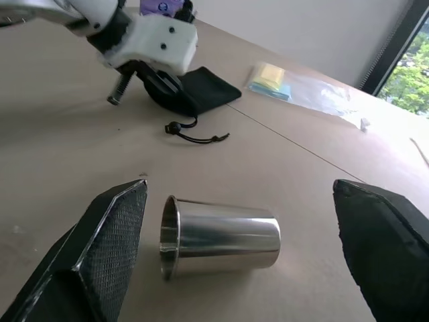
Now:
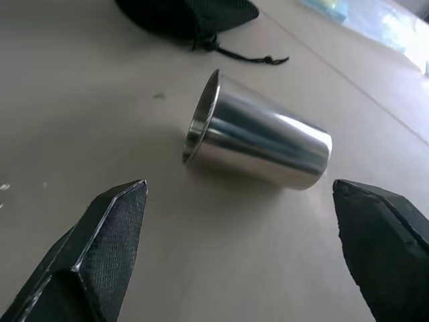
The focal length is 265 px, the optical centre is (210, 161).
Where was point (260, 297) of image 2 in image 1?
out of view
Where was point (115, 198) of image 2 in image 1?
on the gripper
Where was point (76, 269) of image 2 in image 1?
on the gripper
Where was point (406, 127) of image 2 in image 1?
[345, 172]
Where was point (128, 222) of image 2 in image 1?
on the gripper
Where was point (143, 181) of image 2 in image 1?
on the gripper
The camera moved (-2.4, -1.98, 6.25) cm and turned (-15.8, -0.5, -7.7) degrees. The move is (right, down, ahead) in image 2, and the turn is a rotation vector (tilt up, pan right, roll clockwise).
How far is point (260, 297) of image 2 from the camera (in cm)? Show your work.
In image 1: out of view, so can't triangulate
Depth by eye ≈ 12.9 cm
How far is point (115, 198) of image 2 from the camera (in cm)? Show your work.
In image 1: it moves with the camera, so can't triangulate
Depth by eye ≈ 7.5 cm
